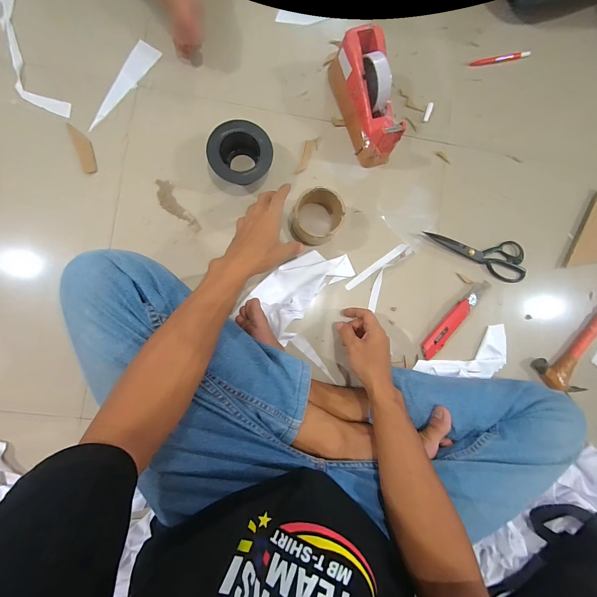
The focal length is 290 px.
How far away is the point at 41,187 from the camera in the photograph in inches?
20.04

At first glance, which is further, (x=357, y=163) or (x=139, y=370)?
(x=357, y=163)

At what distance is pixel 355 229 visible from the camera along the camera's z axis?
1.814 feet

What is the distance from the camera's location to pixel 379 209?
0.56 m

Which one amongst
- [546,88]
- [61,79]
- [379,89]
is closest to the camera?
[379,89]

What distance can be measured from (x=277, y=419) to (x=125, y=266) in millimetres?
288

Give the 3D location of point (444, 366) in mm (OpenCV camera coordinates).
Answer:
(278, 129, 549)

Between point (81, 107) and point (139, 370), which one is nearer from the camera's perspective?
point (139, 370)

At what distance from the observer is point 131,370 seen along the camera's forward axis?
0.32 m

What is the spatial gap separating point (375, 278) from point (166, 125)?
1.572 feet

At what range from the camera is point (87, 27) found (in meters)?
0.54

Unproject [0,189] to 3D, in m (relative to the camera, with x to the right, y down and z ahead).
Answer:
(-0.516, -0.189, 0.499)

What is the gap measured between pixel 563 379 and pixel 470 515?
0.34m

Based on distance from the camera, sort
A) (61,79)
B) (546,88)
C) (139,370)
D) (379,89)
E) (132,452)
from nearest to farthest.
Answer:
(132,452)
(139,370)
(379,89)
(61,79)
(546,88)

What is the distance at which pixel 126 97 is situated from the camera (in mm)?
532

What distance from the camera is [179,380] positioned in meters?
0.33

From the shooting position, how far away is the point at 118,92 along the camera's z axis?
52.9 centimetres

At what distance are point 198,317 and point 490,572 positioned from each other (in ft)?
2.24

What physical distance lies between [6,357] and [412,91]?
35.92 inches

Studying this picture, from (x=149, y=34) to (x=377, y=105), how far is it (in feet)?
1.49

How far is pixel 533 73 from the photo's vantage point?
627mm

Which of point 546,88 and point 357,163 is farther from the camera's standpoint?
point 546,88

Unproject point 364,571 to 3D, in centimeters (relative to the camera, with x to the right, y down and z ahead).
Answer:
(7.0, 29.1, 30.7)
